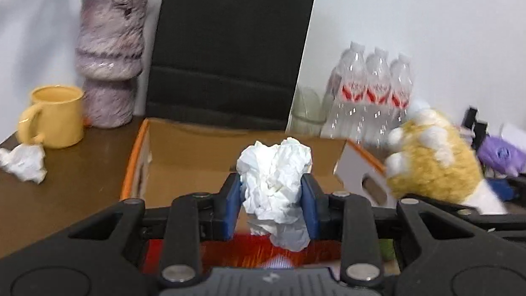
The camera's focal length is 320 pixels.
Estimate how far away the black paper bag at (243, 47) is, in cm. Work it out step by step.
Real size ~ 24.8 cm
Endpoints: (156, 30), (300, 59)
Size in the image = sqrt((300 - 156)**2 + (59 - 30)**2) = 147 px
Distance from the camera = focal length * real size / size in the image = 320 * 24.8 / 147 = 54.0 cm
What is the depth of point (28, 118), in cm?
35.0
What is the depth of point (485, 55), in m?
0.746
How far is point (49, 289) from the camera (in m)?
0.043
